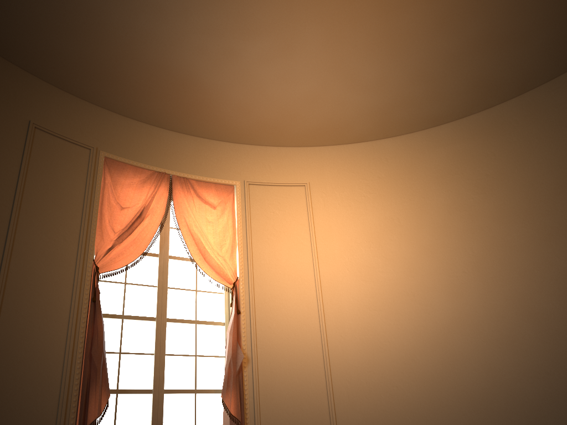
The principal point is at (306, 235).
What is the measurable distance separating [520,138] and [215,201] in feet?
10.3

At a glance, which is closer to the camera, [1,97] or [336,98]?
[1,97]

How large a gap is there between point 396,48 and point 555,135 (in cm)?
179

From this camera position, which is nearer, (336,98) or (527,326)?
(527,326)

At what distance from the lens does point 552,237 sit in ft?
14.7

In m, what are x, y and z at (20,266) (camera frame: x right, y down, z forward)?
(-2.11, 0.23, 3.62)

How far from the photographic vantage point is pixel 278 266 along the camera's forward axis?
4841 mm

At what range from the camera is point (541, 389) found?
4095mm

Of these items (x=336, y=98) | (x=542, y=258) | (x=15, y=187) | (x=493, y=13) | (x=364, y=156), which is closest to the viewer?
(x=15, y=187)

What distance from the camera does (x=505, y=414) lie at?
412 centimetres

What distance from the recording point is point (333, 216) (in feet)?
17.0

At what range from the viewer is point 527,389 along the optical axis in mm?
4136

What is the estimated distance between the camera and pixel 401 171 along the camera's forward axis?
5.34 meters

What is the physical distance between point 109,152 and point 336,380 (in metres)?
2.96

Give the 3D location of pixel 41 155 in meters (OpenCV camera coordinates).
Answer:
(-2.19, -0.66, 4.07)

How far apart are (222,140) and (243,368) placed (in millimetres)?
2445

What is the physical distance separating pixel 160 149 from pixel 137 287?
56.2 inches

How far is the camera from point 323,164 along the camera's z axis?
17.9 ft

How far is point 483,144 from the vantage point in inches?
202

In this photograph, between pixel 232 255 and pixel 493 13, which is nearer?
pixel 493 13

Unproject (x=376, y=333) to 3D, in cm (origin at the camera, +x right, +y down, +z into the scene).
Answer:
(66, 92, 462)

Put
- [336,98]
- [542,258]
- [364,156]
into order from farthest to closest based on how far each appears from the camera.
[364,156] > [336,98] > [542,258]

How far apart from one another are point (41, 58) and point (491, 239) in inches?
170
